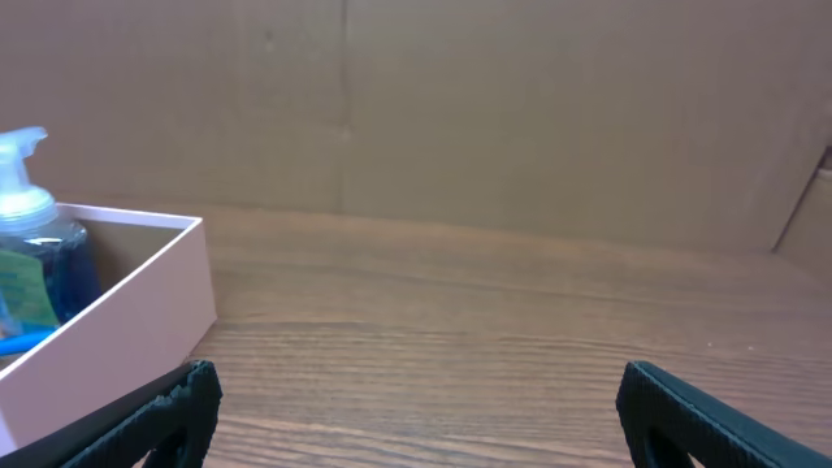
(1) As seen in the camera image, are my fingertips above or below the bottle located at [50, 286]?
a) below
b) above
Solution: a)
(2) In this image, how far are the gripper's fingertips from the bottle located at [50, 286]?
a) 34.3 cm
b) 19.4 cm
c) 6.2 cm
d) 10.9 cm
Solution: a)
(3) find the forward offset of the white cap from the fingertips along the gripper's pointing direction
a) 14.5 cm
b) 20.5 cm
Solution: b)
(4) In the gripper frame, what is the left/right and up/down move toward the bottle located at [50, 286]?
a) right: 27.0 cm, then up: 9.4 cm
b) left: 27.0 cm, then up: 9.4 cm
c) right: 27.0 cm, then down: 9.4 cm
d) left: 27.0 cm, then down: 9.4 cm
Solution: d)
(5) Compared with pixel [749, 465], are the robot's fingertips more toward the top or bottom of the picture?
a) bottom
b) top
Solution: b)
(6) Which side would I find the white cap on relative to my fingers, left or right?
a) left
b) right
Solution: a)
